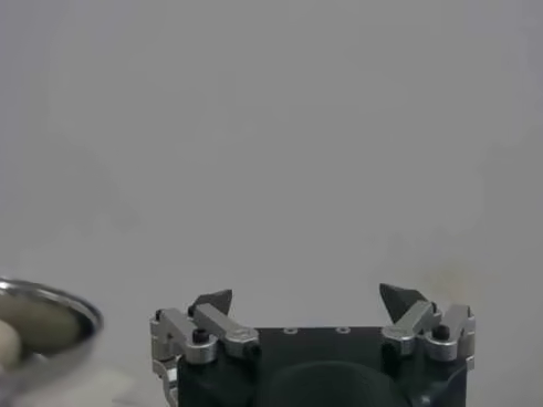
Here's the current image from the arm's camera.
Please verify whether the lens is less than 40 inches from the spot at pixel (x=452, y=28). (Y/N)
Y.

Depth of the spot at pixel (x=358, y=89) from the viewer? Use inches.
23.7 inches.

depth of the spot at pixel (x=136, y=355)
Use inches.
24.3 inches.

